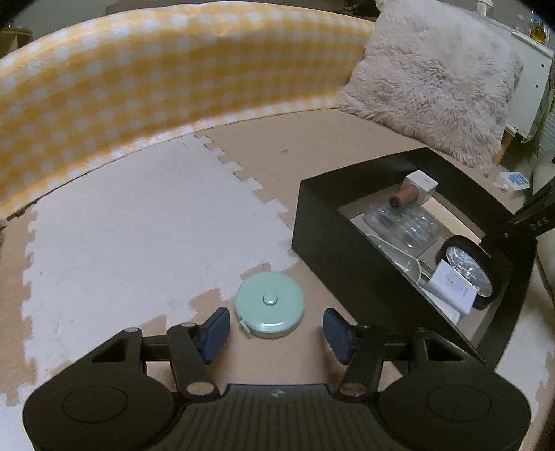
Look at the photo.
more distant of the fluffy beige pillow seen at 437,76 / the round mint-green tape measure seen at 269,304: the fluffy beige pillow
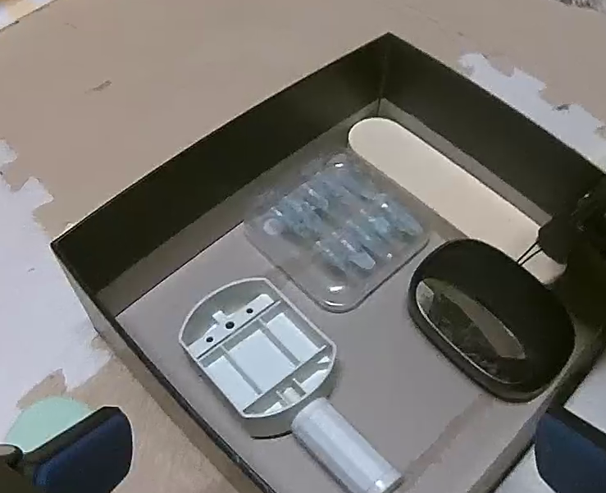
more distant of the flat wooden stick seen at 442,173 / the black mouse seen at 491,321: the flat wooden stick
